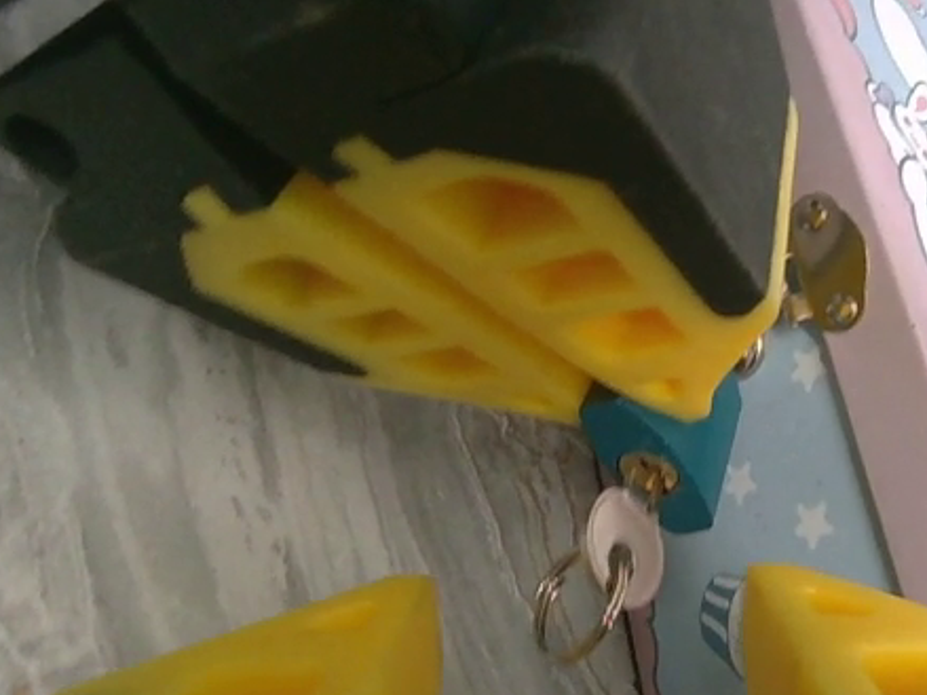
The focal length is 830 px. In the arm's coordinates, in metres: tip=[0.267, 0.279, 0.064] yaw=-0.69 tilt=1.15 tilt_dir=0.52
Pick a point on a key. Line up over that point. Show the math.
Key: pixel (617, 533)
Spot straight below the gripper: (394, 671)
Gap right in the image: about 0.021 m
Gap up in the image: about 0.017 m
Image right, in the arm's axes = (cos(yaw), sin(yaw)) = (cos(-0.69), sin(-0.69)) = (0.771, -0.637)
Image up, in the arm's axes = (-sin(yaw), cos(yaw)) = (0.637, 0.771)
Move = gap right * image right + gap up * image up = 0.021 * (0.771, -0.637) + 0.017 * (0.637, 0.771) = (0.027, 0.000) m
New position = tip + move = (0.267, 0.279) + (0.027, 0.000) = (0.294, 0.279) m
Length of the move = sqrt(0.027^2 + 0.000^2) = 0.027 m
Lined up already (within 0.02 m)? 0.027 >= 0.02, so no
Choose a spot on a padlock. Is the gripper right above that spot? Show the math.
Padlock: pixel (668, 448)
Spot straight below the gripper: (394, 671)
Gap right in the image: about 0.012 m
Gap up in the image: about 0.022 m
Image right, in the arm's axes = (cos(yaw), sin(yaw)) = (cos(-0.69), sin(-0.69)) = (0.771, -0.637)
Image up, in the arm's axes = (-sin(yaw), cos(yaw)) = (0.637, 0.771)
Move = gap right * image right + gap up * image up = 0.012 * (0.771, -0.637) + 0.022 * (0.637, 0.771) = (0.023, 0.009) m
New position = tip + move = (0.267, 0.279) + (0.023, 0.009) = (0.290, 0.288) m
Length of the move = sqrt(0.023^2 + 0.009^2) = 0.025 m
Lined up (within 0.02 m)? 0.025 >= 0.02, so no
